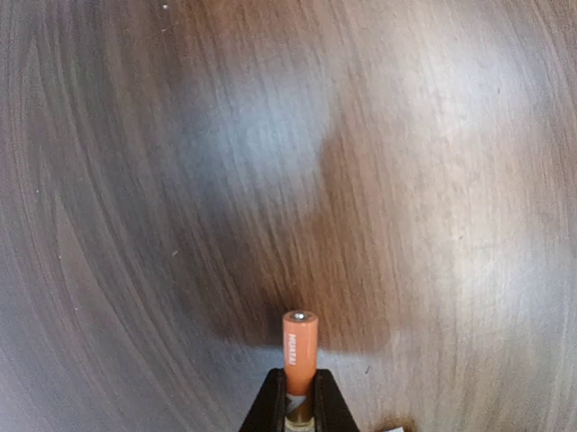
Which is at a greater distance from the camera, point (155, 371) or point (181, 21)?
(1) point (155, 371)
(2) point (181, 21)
1
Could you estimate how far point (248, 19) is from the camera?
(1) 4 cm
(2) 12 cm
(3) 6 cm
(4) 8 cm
4
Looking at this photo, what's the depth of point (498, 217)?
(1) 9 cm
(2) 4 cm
1
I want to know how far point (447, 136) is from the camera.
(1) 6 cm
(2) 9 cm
2
